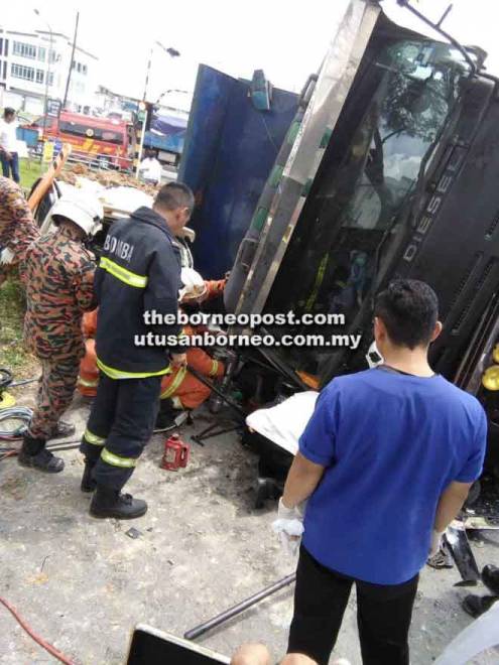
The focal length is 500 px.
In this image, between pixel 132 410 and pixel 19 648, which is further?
pixel 132 410

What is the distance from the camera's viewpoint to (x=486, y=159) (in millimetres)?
2828

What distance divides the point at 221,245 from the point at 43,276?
111 inches

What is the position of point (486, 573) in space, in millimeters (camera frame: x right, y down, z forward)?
(1146, 1168, 2414)

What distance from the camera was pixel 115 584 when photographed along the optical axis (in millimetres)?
2229

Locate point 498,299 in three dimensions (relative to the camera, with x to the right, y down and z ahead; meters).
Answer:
(1.56, -0.21, 3.12)

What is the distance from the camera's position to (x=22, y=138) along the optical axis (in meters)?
18.9

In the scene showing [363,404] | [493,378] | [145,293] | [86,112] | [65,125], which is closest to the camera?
[363,404]

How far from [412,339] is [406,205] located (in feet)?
6.63

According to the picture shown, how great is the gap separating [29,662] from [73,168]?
10.4 m

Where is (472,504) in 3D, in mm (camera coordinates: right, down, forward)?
(1490, 1149, 3338)

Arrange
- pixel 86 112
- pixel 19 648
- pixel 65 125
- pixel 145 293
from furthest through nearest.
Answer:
pixel 86 112
pixel 65 125
pixel 145 293
pixel 19 648

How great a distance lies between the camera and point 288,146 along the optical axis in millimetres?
3559

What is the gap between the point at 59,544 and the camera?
2373 millimetres

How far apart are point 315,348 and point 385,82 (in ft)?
5.93

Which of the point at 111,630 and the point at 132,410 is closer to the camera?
the point at 111,630

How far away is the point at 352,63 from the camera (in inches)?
109

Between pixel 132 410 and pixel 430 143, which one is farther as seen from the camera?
pixel 430 143

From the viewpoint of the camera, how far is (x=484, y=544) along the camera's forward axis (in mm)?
3053

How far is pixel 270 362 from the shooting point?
11.8ft

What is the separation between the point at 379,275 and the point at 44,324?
6.52 feet

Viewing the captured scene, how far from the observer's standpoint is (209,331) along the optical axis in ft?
12.8

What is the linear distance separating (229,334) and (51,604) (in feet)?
6.66
